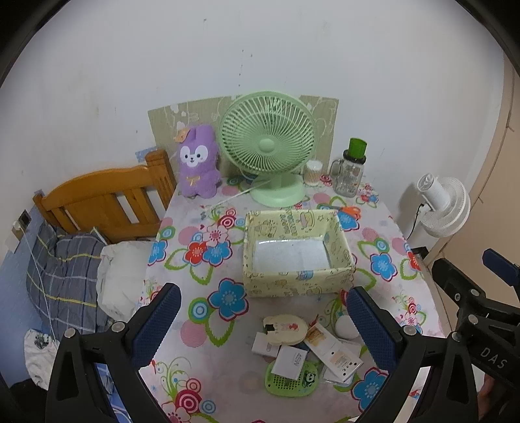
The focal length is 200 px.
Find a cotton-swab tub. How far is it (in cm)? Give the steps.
Pixel: (314, 173)
Edges: (310, 186), (314, 159)
Size in pixels = sqrt((314 - 310)^2 + (186 - 159)^2) = 27 px
Actual size ≈ 9.0 cm
Depth = focal length * actual size / size in pixels = 200 * 9.0 / 27 = 66.7 cm
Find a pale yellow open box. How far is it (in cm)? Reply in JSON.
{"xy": [297, 257], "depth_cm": 45.0}
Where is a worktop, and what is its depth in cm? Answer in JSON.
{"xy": [201, 328], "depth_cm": 34.8}
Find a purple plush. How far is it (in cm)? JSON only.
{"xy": [196, 162], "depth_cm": 54.3}
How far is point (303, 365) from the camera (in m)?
0.272
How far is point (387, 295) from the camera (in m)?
0.374
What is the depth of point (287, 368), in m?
0.266
